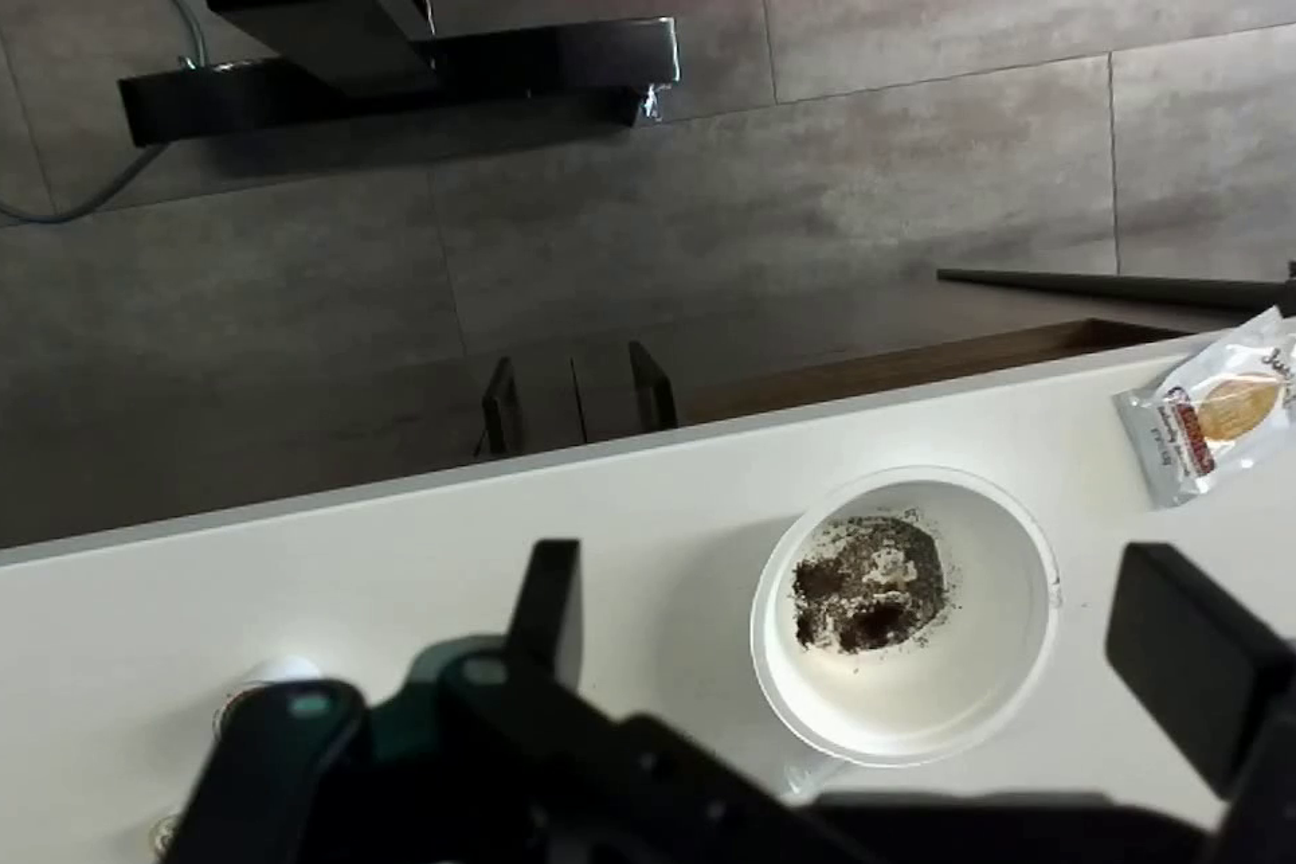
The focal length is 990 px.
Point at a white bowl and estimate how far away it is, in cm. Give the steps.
Location: (981, 606)
Opposite edges: (855, 762), (953, 470)
Size in pixels = sqrt((953 - 855)^2 + (762 - 470)^2) = 308 px
Physical size: about 15.1 cm
Distance from the camera = focal length * physical size / size in pixels = 990 * 15.1 / 308 = 48.5 cm
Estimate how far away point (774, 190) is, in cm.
140.5
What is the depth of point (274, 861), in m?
0.09
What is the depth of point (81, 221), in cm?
124.7
